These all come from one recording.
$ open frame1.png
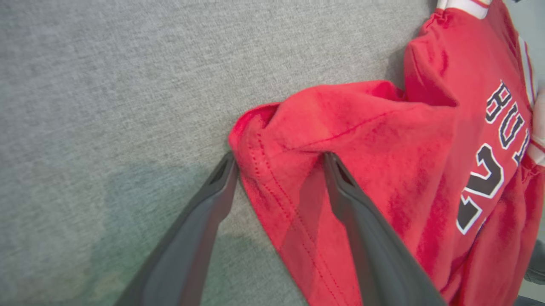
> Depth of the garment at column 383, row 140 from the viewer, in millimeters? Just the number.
106
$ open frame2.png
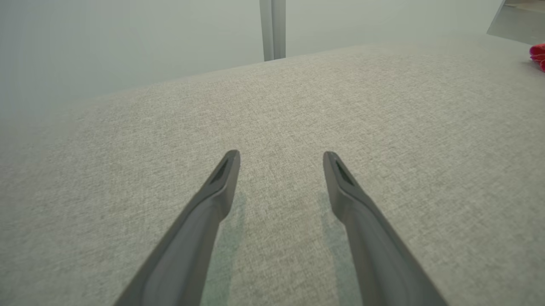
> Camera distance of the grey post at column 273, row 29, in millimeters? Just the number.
578
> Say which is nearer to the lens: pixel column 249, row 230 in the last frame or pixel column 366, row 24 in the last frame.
pixel column 249, row 230 in the last frame
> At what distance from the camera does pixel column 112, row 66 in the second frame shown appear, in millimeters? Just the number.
480
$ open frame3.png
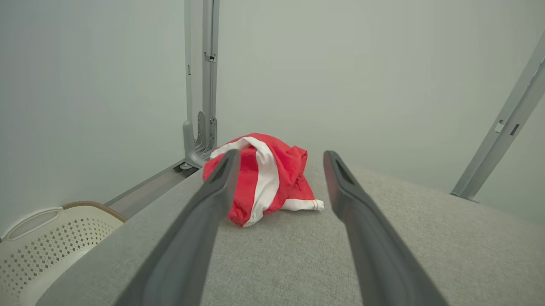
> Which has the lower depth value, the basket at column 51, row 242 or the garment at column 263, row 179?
garment
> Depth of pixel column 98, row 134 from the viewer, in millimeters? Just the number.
546
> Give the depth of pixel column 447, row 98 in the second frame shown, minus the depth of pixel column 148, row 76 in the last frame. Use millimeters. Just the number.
-425
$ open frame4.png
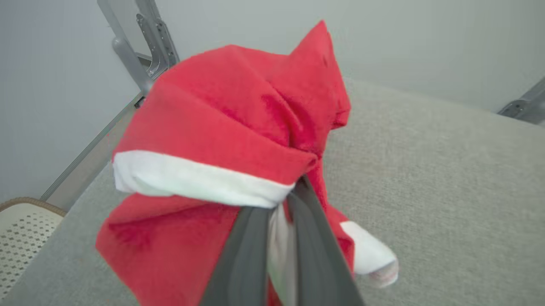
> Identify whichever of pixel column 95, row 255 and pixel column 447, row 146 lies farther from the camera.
pixel column 447, row 146
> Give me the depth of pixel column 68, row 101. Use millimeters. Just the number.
442
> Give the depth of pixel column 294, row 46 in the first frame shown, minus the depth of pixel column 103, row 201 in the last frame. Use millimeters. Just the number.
-41
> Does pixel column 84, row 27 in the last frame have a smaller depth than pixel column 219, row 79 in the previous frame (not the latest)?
yes
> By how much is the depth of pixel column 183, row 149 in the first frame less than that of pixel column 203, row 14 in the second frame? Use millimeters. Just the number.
393
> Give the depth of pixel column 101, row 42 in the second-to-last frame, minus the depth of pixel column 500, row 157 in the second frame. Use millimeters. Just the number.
347
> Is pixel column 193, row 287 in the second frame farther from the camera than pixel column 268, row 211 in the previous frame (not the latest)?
no
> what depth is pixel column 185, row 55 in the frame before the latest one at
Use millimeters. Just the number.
711
